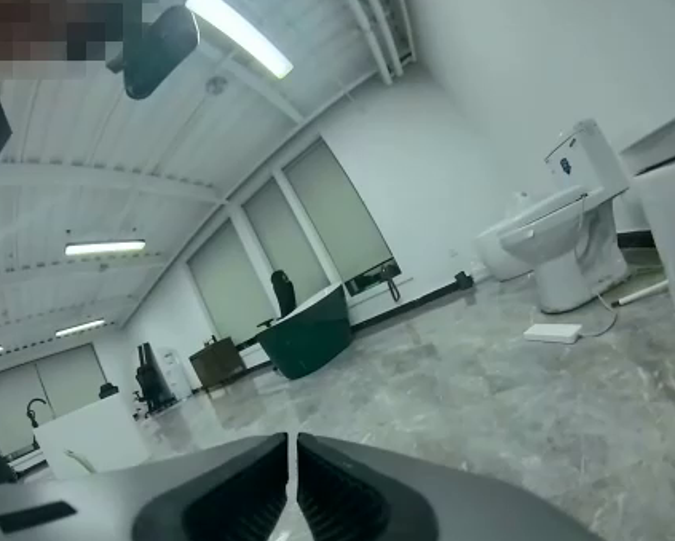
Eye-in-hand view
Estimate, in the real 3D scene, the distance from pixel column 213, row 123 to pixel column 433, row 294. Report lengths in metres.
Answer:
It comes to 3.17 metres.
What is the distance between the camera and pixel column 335, row 259 (metres)?
Answer:
The depth is 3.26 metres.
i need the depth for pixel column 372, row 224
Report lengths in metres.
Answer:
It's 3.07 metres away.
